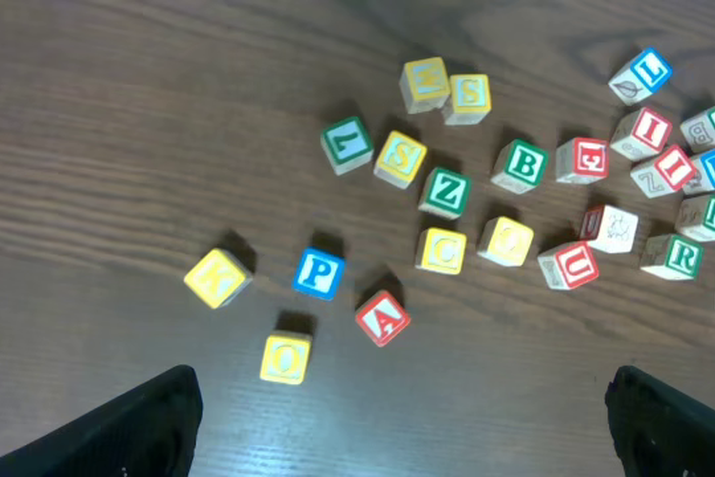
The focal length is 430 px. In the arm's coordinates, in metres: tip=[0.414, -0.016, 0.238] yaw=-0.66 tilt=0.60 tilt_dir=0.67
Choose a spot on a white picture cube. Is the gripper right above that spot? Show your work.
White picture cube: pixel (607, 231)
Spot straight below the gripper: (347, 318)
Gap right in the image ≈ 0.200 m
Gap up in the image ≈ 0.070 m
Image right, in the arm's axes = (cos(yaw), sin(yaw)) = (cos(-0.66), sin(-0.66)) = (0.790, -0.613)
Image up, in the arm's axes = (-sin(yaw), cos(yaw)) = (0.613, 0.790)
Move = gap right × image right + gap up × image up = 0.200 × (0.790, -0.613) + 0.070 × (0.613, 0.790) = (0.201, -0.067) m
Goal = tip + move = (0.414, -0.016) + (0.201, -0.067) = (0.615, -0.083) m
Length of the move = √(0.201² + (-0.067)²) = 0.212 m
Lined up (within 0.02 m)? 0.212 ≥ 0.02, so no
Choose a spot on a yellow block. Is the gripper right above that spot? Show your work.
Yellow block: pixel (284, 359)
Spot straight below the gripper: (347, 318)
Gap right in the image ≈ -0.045 m
Gap up in the image ≈ -0.026 m
Image right, in the arm's axes = (cos(yaw), sin(yaw)) = (cos(-0.66), sin(-0.66)) = (0.790, -0.613)
Image up, in the arm's axes = (-sin(yaw), cos(yaw)) = (0.613, 0.790)
Move = gap right × image right + gap up × image up = -0.045 × (0.790, -0.613) + (-0.026) × (0.613, 0.790) = (-0.051, 0.007) m
Goal = tip + move = (0.414, -0.016) + (-0.051, 0.007) = (0.363, -0.009) m
Length of the move = √((-0.051)² + 0.007²) = 0.051 m
Lined up (within 0.02 m)? 0.051 ≥ 0.02, so no
